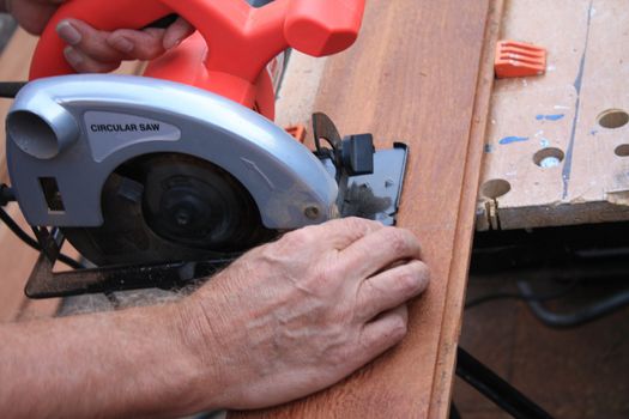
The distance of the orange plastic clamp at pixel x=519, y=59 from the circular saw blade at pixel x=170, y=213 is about 314 mm.
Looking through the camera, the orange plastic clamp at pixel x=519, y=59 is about 1071 mm away.
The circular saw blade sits 972 mm from the camera.
